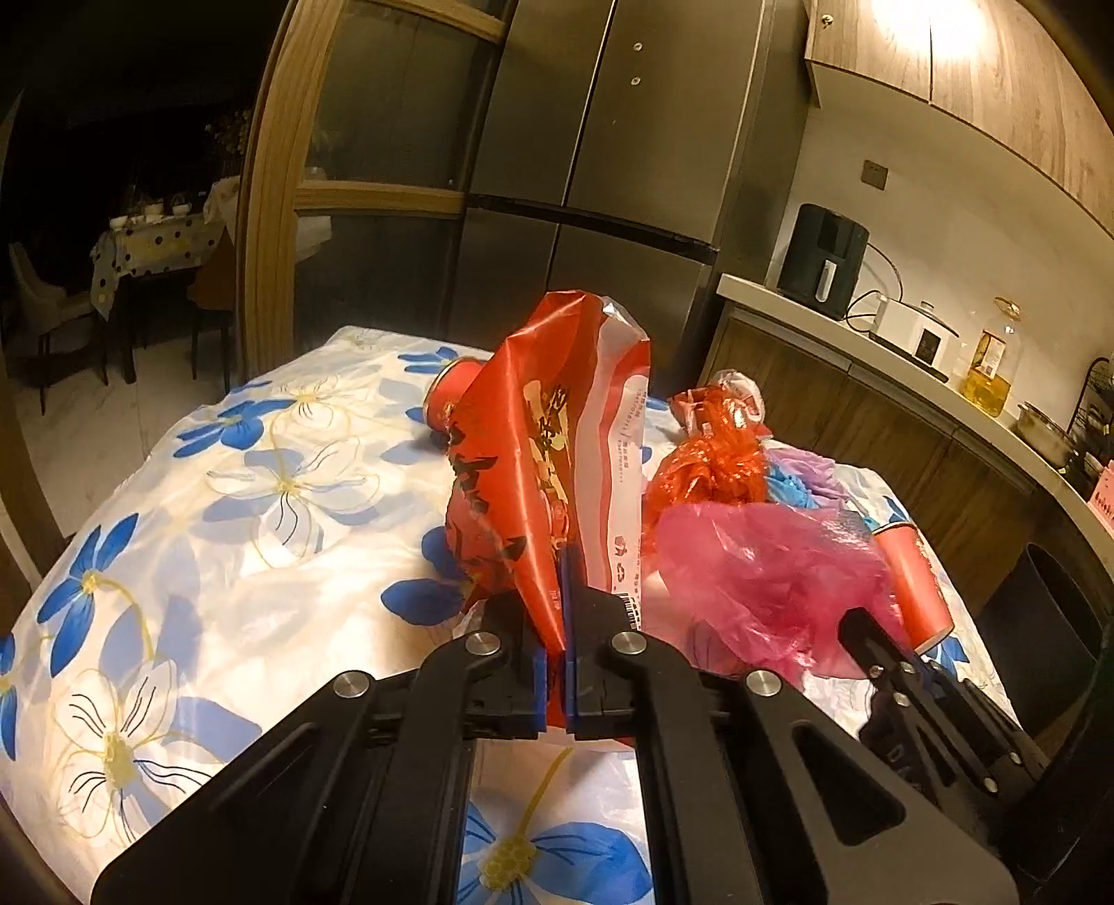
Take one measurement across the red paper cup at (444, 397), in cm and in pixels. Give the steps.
True span ≈ 5.4 cm
Edges: (429, 426), (467, 356)
Span in pixels = √((467 − 429)² + (426 − 356)²) = 80 px
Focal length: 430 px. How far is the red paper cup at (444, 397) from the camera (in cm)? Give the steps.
Distance = focal length × true span / span in pixels = 430 × 5.4 / 80 = 29.0 cm
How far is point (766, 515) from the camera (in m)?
0.155
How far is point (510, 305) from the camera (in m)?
1.067
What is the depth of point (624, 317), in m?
0.157
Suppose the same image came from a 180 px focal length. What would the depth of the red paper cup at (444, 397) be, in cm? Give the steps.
Distance = focal length × true span / span in pixels = 180 × 5.4 / 80 = 12.2 cm
